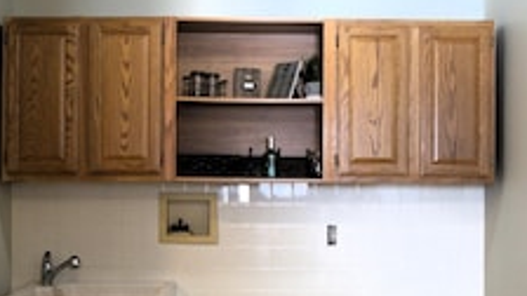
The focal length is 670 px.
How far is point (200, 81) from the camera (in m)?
3.62
